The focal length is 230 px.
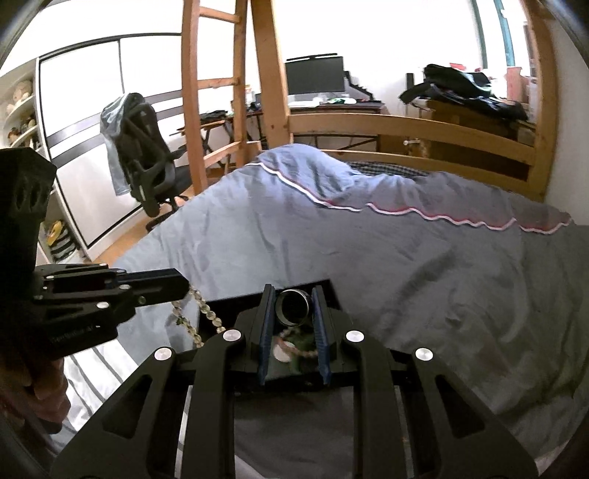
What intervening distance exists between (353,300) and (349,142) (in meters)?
1.837

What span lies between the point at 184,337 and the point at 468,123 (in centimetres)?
102.5

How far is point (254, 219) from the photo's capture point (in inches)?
18.08

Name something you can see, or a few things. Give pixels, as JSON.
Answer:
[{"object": "pale bead bracelet", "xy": [294, 348]}, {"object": "silver ring", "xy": [293, 307]}]

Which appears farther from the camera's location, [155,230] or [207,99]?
[207,99]

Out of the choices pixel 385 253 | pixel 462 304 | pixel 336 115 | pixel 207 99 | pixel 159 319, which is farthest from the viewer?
pixel 207 99

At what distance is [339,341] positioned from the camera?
7.9 cm

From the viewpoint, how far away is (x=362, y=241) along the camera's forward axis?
406 millimetres

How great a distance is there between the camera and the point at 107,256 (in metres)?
1.454

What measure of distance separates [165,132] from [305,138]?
4.618ft

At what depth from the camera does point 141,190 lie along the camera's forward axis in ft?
4.032

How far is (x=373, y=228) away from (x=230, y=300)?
0.297 m

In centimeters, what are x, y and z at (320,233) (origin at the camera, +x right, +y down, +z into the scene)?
(4.9, -1.1, 44.1)

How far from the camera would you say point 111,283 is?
12.3cm

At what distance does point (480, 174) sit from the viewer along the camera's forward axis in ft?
1.932

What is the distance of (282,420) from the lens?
19.2cm

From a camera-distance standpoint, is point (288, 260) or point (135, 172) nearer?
point (288, 260)

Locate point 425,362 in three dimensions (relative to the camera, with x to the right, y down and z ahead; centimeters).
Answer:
(4.5, 4.3, 6.1)
